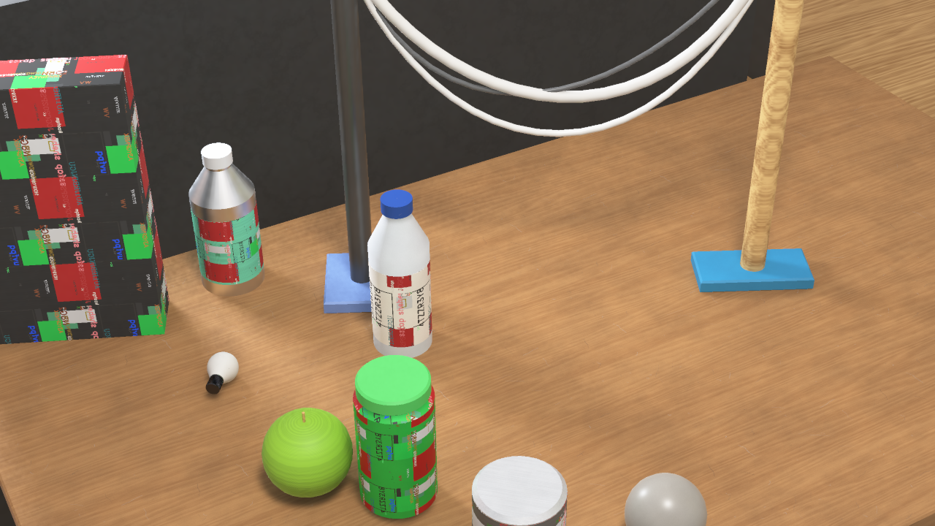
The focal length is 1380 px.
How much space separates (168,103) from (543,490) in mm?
762

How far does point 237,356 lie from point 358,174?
8.50 inches

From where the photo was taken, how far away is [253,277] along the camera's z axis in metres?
1.443

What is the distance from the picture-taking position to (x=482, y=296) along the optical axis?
1.440 meters

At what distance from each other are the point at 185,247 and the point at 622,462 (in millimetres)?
710

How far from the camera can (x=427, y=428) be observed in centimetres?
113.8

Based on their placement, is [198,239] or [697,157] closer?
[198,239]

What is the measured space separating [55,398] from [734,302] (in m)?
0.685

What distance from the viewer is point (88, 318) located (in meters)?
1.373

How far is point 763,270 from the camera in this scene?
4.748 ft

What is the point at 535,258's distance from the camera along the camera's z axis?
1493 millimetres

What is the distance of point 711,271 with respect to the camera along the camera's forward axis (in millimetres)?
1447

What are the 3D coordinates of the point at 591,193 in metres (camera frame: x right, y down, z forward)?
(0.143, -0.081, 1.596)

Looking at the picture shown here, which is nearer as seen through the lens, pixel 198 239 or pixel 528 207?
pixel 198 239

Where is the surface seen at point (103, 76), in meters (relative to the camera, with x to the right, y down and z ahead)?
(-0.326, -0.167, 1.235)

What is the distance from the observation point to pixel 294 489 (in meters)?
1.177

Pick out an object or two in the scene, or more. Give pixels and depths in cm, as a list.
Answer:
- jar (396, 436): 112.3 cm

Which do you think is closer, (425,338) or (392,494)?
(392,494)
